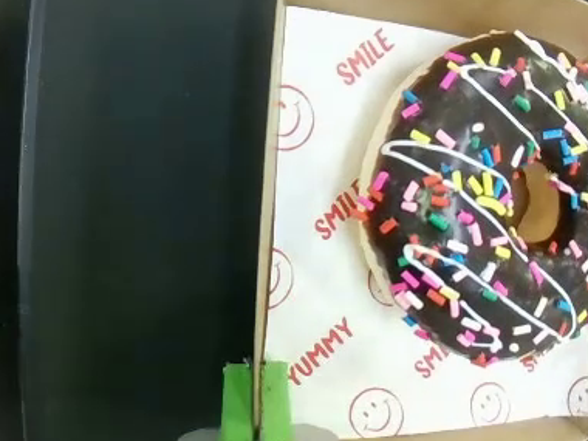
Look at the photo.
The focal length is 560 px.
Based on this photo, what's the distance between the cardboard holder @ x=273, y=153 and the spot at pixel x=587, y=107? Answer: 83 millimeters
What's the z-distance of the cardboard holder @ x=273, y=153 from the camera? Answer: 130 millimeters
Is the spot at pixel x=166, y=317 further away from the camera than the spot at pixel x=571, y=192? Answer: Yes
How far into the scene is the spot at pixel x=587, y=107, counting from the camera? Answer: 130 millimeters
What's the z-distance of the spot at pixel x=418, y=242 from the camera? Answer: 128 millimeters
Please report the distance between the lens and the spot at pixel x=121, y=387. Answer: 161 millimeters
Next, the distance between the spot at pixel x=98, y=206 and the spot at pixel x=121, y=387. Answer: 57 millimeters
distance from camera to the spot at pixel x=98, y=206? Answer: 152 millimeters
